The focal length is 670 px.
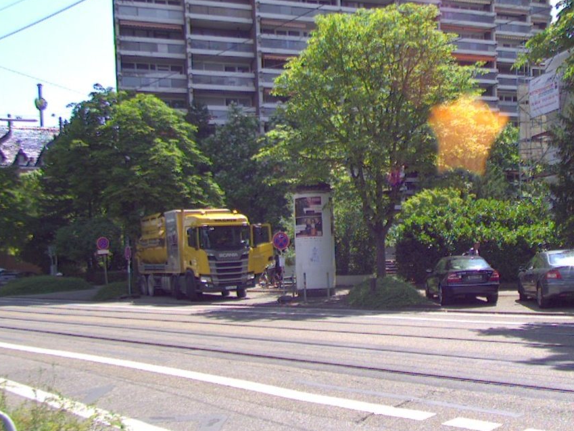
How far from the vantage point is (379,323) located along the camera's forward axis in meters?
13.6

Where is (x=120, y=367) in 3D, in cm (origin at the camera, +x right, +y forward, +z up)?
(-240, 990, -211)

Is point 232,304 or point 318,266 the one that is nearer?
point 232,304

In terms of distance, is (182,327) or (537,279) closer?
(182,327)

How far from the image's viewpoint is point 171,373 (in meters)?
9.09

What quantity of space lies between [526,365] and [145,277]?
29.0 m

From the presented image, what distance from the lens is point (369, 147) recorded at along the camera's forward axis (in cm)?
2351

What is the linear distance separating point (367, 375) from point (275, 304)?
48.1 ft

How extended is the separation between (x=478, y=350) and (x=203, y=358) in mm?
4075

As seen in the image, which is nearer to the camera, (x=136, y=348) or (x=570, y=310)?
(x=136, y=348)

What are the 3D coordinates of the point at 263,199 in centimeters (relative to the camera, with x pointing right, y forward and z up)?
(-151, 4605, 103)

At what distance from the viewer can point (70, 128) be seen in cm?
3637

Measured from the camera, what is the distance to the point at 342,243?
31.5m

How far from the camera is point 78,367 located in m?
10.3

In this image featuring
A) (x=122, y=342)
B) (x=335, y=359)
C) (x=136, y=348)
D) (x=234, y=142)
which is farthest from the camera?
(x=234, y=142)

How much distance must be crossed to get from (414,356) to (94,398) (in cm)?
410

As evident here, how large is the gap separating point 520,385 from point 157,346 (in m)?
7.06

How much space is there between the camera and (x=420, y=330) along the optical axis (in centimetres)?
1203

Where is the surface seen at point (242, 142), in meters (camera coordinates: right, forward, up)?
(-2.92, 47.20, 4.73)

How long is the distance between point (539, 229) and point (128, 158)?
21.7m

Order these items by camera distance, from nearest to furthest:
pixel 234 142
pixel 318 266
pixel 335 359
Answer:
1. pixel 335 359
2. pixel 318 266
3. pixel 234 142

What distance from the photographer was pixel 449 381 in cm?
726

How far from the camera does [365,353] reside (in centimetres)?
952
